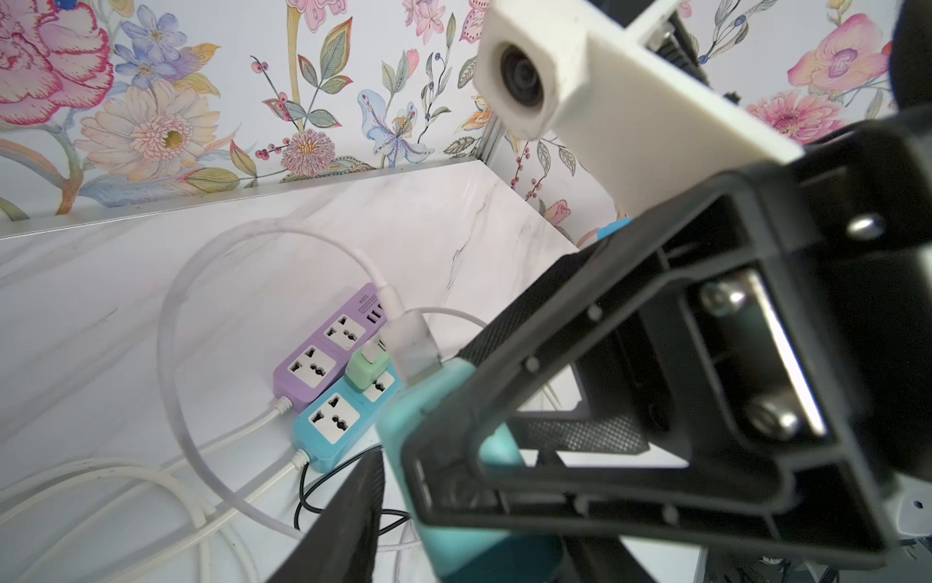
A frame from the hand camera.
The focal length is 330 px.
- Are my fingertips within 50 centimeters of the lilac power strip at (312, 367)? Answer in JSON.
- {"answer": true}
